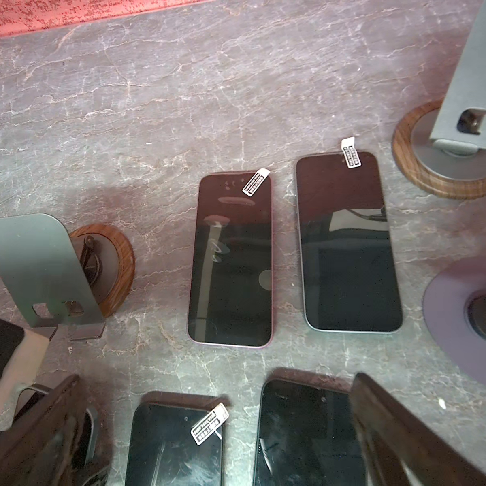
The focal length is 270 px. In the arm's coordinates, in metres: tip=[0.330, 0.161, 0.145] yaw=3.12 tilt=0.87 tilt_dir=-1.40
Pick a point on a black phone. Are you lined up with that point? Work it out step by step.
Black phone: at (167, 459)
Going straight down, the gripper lands at: (248, 370)
Gap right in the picture ≈ -0.062 m
Gap up in the picture ≈ -0.055 m
Picture right, in the arm's axes = (cos(yaw), sin(yaw)) = (cos(3.12), sin(3.12)) = (-1.000, 0.022)
Picture up, in the arm's axes = (-sin(yaw), cos(yaw)) = (-0.022, -1.000)
Move = gap right · picture right + gap up · picture up = -0.062 · (-1.000, 0.022) + (-0.055) · (-0.022, -1.000) = (0.063, 0.054) m
Goal = tip + move = (0.330, 0.161) + (0.063, 0.054) = (0.393, 0.215) m
Length of the move = √(0.063² + 0.054²) = 0.083 m
Lined up (within 0.02 m)? 0.083 ≥ 0.02, so no
